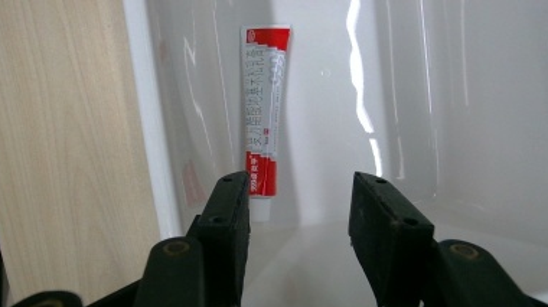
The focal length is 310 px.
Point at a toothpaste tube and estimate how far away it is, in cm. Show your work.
Location: (264, 39)
Opposite edges: (266, 26), (266, 196)
Size in pixels = 196 - 26 = 170 px
Actual size ~ 11.9 cm
Distance from the camera = focal length * actual size / size in pixels = 310 * 11.9 / 170 = 21.7 cm
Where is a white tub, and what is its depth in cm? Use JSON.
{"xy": [430, 91], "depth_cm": 23.2}
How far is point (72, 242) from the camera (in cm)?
23.0
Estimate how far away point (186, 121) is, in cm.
22.8
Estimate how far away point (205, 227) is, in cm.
7.3
